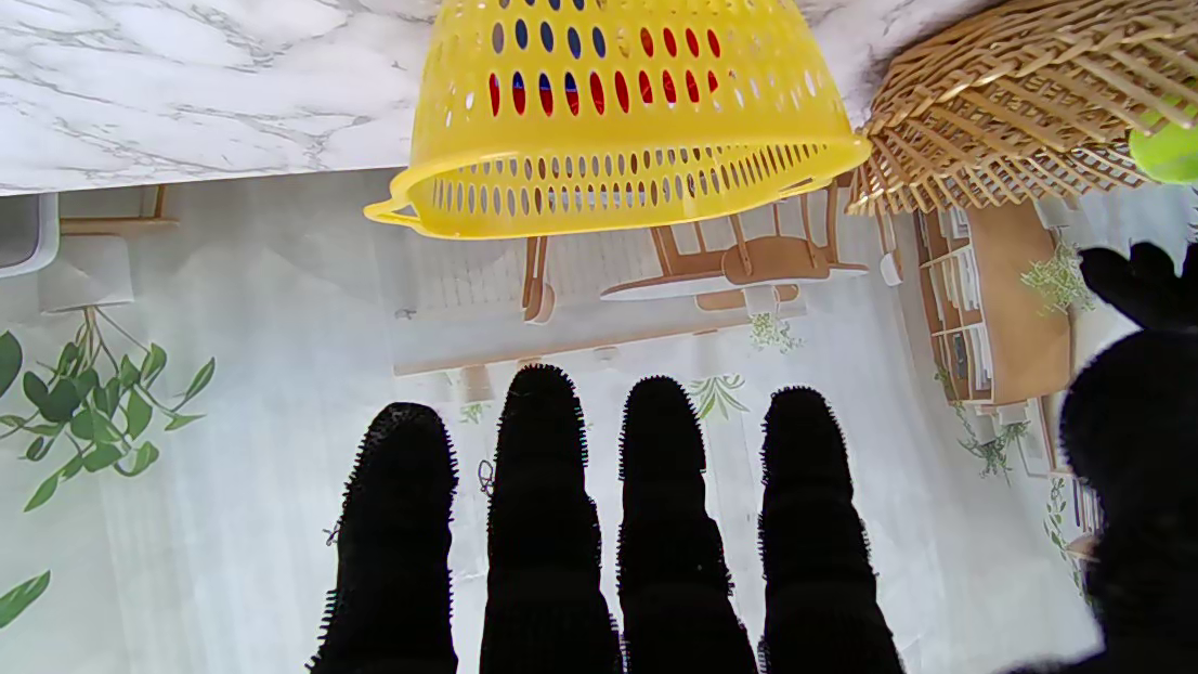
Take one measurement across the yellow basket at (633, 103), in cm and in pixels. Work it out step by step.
Physical size ≈ 13.0 cm
Edges: (420, 93), (837, 93)
Size in the image = 837 − 420 = 417 px
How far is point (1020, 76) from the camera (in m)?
0.244
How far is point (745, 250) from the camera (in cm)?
75.5
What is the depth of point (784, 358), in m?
0.756
